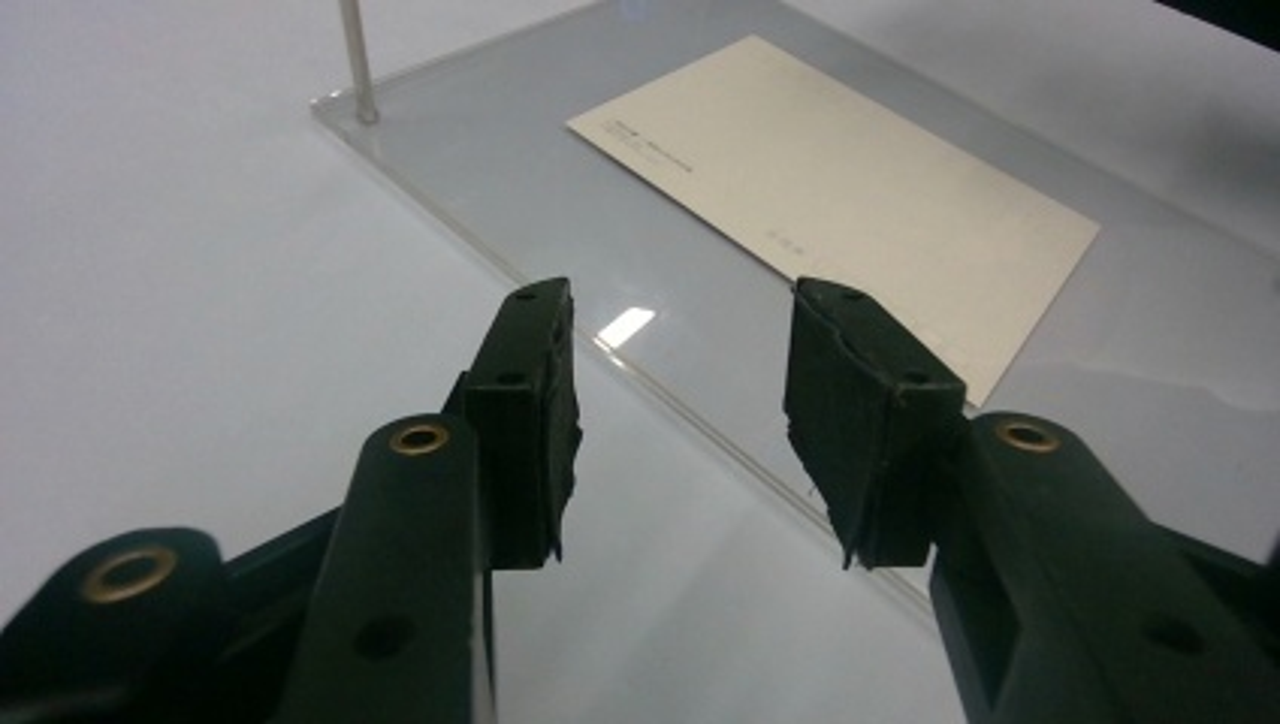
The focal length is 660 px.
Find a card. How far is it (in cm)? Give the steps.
Location: (843, 194)
Opposite edges: (674, 72), (1038, 315)
Apparent size = sqrt((1038 - 674)**2 + (315 - 72)**2) = 438 px
Real size ~ 18.5 cm
Depth = focal length * real size / apparent size = 660 * 18.5 / 438 = 27.9 cm
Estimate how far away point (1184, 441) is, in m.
0.207
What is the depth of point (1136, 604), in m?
0.054
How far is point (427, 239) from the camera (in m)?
0.213
